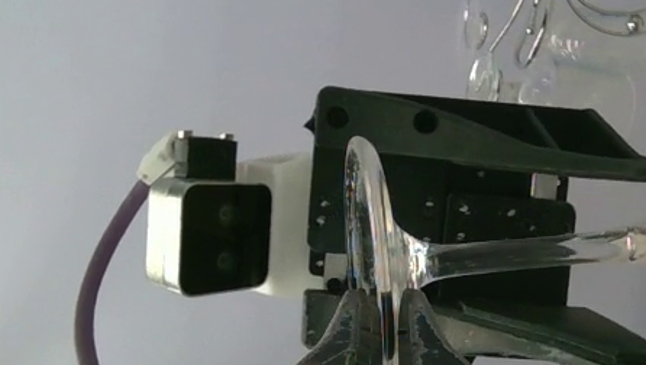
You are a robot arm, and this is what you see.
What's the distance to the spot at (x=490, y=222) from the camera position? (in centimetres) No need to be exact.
23 cm.

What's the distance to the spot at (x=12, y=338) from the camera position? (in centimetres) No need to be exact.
76 cm.

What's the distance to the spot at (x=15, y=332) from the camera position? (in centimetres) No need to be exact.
76 cm.

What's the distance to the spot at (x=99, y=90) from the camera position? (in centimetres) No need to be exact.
73 cm.

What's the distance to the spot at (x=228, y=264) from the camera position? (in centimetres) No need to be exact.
24 cm.

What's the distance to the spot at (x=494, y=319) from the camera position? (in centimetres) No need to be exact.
18 cm.

